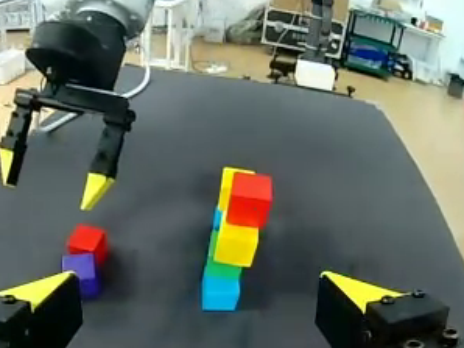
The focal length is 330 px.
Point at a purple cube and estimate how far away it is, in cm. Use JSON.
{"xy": [73, 262], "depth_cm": 27.1}
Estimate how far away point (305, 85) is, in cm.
254.0
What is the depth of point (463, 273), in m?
0.32
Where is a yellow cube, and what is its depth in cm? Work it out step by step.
Location: (237, 244)
Endpoints: (216, 236), (257, 247)
Apparent span = √((257 - 216)² + (247 - 236)²) = 42 px
Real span ≈ 3.2 cm
Distance from the camera = focal length × real span / apparent span = 330 × 3.2 / 42 = 25.1 cm
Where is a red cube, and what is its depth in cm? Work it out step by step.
Location: (251, 197)
Endpoints: (247, 225), (253, 174)
Apparent span = √((253 - 247)² + (225 - 174)²) = 51 px
Real span ≈ 3.9 cm
Distance from the camera = focal length × real span / apparent span = 330 × 3.9 / 51 = 25.2 cm
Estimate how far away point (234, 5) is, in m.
3.98
